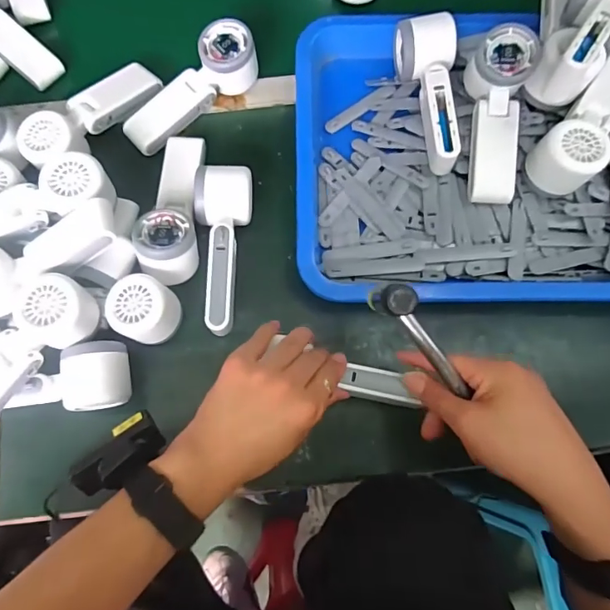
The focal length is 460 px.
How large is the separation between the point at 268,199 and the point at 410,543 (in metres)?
0.351

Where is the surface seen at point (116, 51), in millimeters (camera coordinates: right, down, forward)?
(-332, -446, 782)

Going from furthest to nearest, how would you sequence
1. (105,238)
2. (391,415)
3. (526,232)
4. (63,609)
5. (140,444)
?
(526,232), (391,415), (105,238), (140,444), (63,609)

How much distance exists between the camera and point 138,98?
0.494 metres

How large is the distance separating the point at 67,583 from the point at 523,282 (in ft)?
1.467

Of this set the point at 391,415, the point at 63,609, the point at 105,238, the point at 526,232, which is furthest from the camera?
the point at 526,232

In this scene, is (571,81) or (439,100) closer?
(571,81)

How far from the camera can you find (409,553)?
380mm

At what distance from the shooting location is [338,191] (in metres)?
0.488

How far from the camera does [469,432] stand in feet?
1.128

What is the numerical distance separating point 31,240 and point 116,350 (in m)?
0.133

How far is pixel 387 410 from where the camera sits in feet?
1.444

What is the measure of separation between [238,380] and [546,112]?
441 mm

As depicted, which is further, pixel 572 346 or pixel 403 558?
pixel 572 346

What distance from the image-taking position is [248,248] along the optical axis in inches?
18.79

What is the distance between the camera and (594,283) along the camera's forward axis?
0.468m

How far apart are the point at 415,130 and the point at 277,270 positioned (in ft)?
0.713

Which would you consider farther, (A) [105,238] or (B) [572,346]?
(B) [572,346]

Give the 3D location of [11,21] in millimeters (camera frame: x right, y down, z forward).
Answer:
(-349, -337, 518)

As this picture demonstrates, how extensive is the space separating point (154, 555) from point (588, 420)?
408 millimetres

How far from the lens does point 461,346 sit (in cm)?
46.5

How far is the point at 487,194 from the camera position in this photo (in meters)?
0.479

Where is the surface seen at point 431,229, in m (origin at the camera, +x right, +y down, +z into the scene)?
(0.128, -0.077, 0.487)
